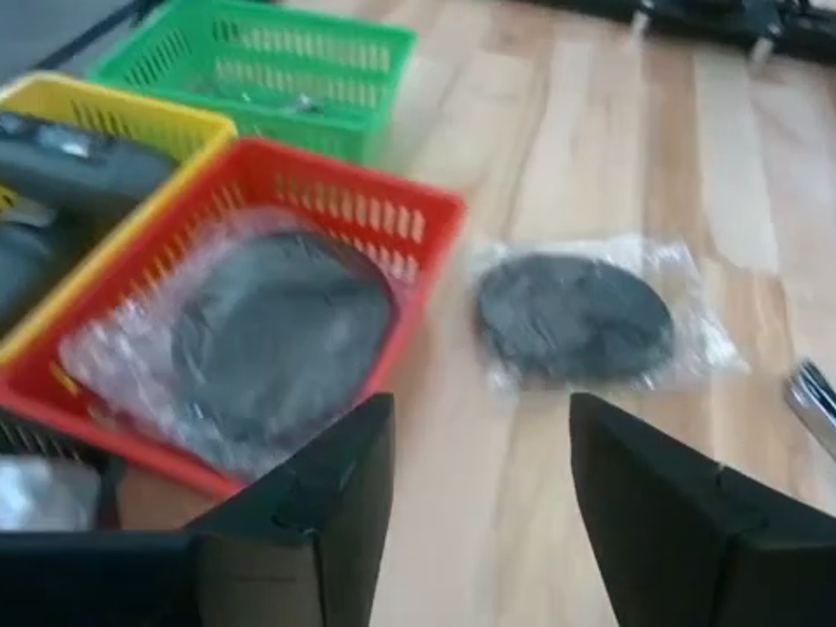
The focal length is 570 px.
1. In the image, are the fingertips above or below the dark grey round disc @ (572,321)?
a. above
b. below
b
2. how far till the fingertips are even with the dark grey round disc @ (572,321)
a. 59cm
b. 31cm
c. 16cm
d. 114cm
c
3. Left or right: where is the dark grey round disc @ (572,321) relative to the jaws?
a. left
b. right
b
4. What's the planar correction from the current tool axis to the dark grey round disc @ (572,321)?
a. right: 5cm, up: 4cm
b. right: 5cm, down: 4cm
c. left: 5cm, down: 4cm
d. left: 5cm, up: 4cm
b
